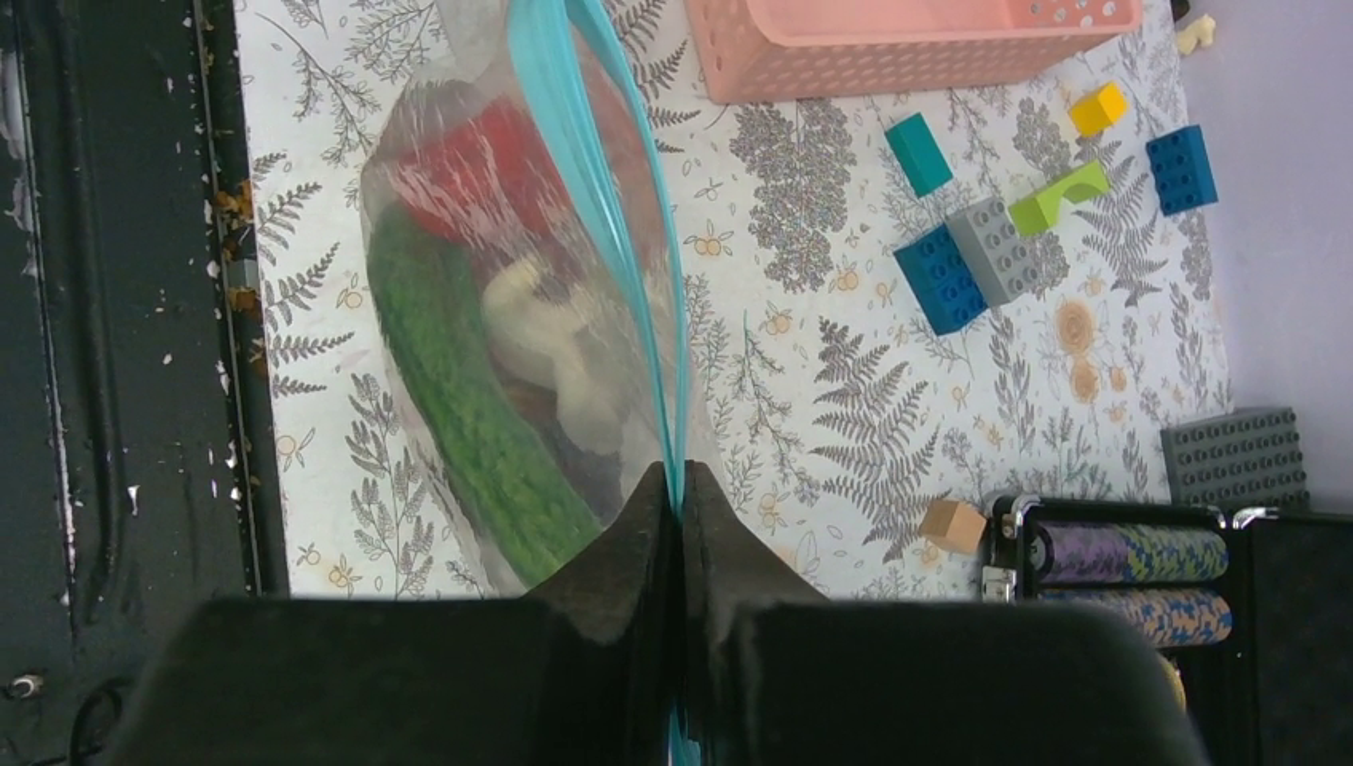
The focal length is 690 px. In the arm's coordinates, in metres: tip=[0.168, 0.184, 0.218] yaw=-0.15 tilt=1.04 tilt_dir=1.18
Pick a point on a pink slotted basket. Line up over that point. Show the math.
Pink slotted basket: pixel (787, 48)
Going straight down, the gripper lands at: (525, 474)
Offset right in the picture ≈ 0.111 m
Offset up in the picture ≈ 0.208 m
Picture right, in the arm's axes = (cos(yaw), sin(yaw)) = (cos(-0.15), sin(-0.15)) = (0.989, -0.149)
Picture up, in the arm's axes = (-sin(yaw), cos(yaw)) = (0.149, 0.989)
Move = offset right × picture right + offset up × picture up = 0.111 × (0.989, -0.149) + 0.208 × (0.149, 0.989) = (0.141, 0.189) m
Goal = tip + move = (0.168, 0.184) + (0.141, 0.189) = (0.309, 0.373) m
Length of the move = √(0.141² + 0.189²) = 0.236 m
Already lined up (within 0.02 m)? 0.236 ≥ 0.02, so no
